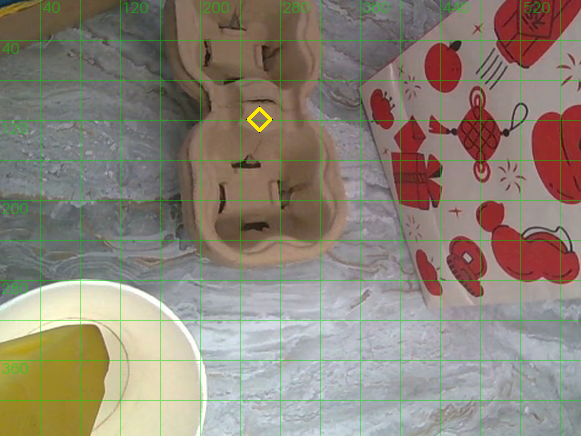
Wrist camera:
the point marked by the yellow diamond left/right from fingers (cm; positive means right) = -5.5
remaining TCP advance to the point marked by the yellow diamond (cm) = 23.4
